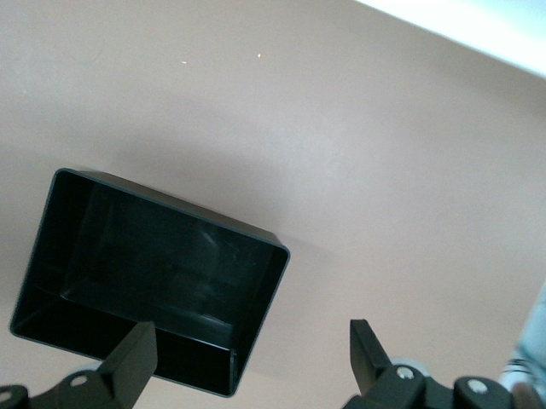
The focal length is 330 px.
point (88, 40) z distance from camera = 48.5 cm
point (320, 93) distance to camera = 51.9 cm
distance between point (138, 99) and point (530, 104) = 63.5 cm
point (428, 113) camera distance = 53.5 cm
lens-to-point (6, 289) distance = 53.6 cm
